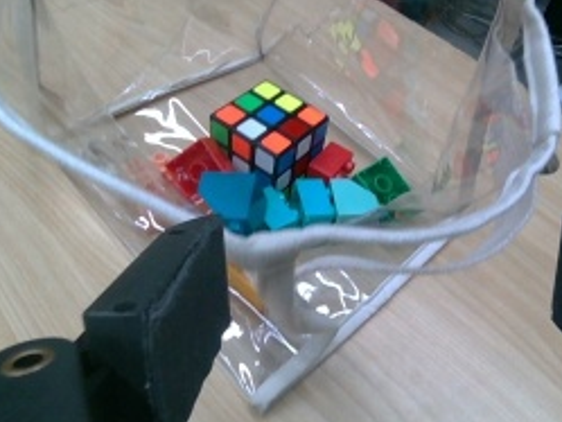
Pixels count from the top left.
Please compute the straight-line distance between the cube at column 269, row 132 and the surface at column 77, row 240. Tell me briefly.
Answer:
Straight line: 13.5 cm.
Which is closest to the camera between the surface at column 220, row 82 and the surface at column 30, row 303? Tell me briefly.
Answer:
Should be the surface at column 30, row 303.
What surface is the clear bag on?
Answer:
A light wood-look surface
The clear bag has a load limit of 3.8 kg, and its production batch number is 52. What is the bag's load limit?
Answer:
3.8 kg
Q: distance between the surface at column 292, row 368 and the surface at column 220, row 82? Answer in a sentence.
Answer:
I'd say 26.3 cm.
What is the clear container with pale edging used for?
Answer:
Holding or storing items
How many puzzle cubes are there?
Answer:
One
